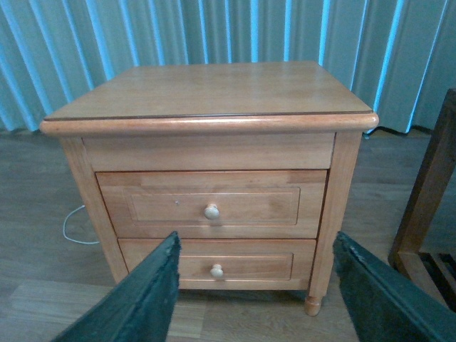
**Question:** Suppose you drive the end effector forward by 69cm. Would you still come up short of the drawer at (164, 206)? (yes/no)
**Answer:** no

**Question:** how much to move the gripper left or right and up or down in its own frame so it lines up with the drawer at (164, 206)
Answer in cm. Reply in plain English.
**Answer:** To center the drawer at (164, 206) on the tool axis, the gripper moves 11.8cm left and 22.2cm down.

